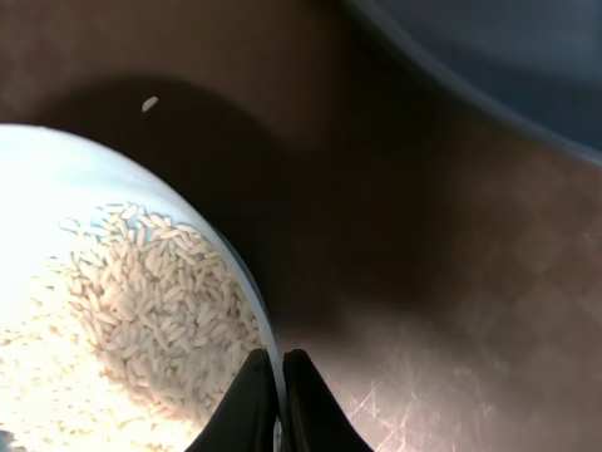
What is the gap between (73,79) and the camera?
124 millimetres

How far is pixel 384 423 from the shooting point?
0.406 ft

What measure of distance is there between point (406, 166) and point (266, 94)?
46 mm

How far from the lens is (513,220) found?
0.119 meters

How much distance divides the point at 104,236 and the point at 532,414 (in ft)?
0.446

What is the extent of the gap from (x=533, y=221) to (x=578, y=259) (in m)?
0.016

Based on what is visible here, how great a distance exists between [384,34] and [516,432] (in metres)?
0.121

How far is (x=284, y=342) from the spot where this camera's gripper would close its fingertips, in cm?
2.9

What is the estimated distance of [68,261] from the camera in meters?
0.119

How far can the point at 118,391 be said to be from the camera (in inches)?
4.76

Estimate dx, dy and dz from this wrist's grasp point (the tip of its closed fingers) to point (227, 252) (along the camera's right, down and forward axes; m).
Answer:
(-0.014, -0.026, 0.022)

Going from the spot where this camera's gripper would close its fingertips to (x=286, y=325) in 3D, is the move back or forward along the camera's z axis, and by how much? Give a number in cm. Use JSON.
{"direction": "forward", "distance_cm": 2.9}

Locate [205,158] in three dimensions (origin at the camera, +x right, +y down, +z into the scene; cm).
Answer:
(-2.9, -2.0, 12.3)

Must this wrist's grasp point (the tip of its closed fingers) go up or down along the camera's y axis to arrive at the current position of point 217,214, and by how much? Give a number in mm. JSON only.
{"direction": "up", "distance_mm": 37}

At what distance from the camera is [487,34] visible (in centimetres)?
11.5

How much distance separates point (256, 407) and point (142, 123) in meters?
0.093

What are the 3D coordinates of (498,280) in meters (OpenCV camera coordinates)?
(0.056, 0.016, 0.120)

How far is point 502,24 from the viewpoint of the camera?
0.375ft

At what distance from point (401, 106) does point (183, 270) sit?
0.079 metres

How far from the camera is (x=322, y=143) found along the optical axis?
12.0 centimetres

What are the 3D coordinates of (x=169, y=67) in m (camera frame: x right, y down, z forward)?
(-0.040, -0.049, 0.122)

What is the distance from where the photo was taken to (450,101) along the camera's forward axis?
11.8 cm
